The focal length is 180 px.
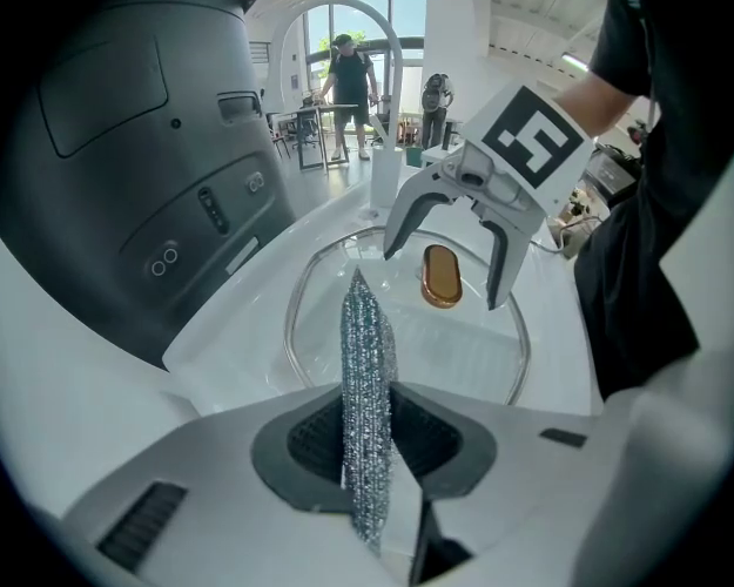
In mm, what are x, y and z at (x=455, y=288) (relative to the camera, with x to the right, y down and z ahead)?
(75, -4, 140)

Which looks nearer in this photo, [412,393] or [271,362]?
[412,393]

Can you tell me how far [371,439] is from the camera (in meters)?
0.068

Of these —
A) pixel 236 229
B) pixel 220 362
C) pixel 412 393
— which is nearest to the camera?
pixel 412 393

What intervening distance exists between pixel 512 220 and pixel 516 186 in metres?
0.031

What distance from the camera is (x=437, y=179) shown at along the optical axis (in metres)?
0.137

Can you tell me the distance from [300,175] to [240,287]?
2.558 meters

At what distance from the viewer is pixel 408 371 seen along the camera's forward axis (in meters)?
0.187

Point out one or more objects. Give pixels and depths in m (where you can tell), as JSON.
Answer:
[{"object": "lid", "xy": [442, 277], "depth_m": 0.146}, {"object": "person", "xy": [349, 68]}, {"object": "scrubber", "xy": [367, 380], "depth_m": 0.079}]

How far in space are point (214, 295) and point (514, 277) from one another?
329 millimetres

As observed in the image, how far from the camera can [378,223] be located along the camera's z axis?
1.028 ft

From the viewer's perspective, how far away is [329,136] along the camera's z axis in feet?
7.991

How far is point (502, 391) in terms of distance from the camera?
0.506 ft

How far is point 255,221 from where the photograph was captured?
1.070ft

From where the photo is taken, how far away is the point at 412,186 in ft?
0.492

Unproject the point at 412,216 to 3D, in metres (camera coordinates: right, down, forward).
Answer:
(0.047, -0.080, 0.170)

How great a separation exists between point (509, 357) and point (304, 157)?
3.190 metres

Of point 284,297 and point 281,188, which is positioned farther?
point 281,188
